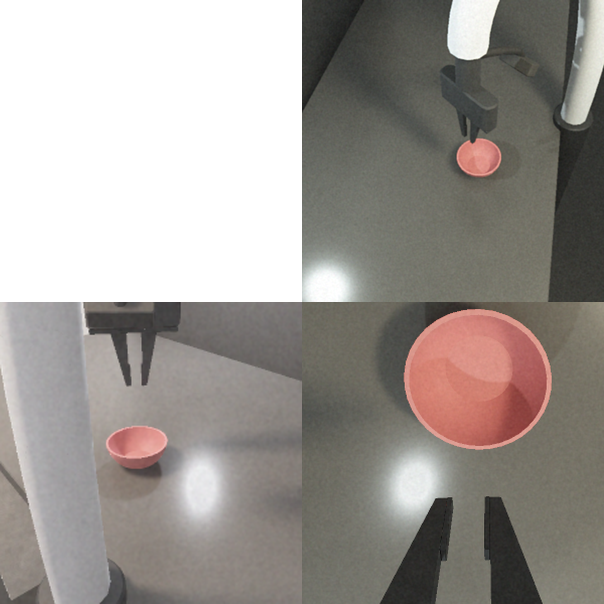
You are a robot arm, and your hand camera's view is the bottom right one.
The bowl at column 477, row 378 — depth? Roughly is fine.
24 cm
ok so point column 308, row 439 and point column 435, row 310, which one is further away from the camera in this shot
point column 308, row 439
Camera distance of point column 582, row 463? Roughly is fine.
28 cm
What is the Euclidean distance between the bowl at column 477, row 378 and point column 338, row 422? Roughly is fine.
12 cm
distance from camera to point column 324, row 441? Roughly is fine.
29 cm
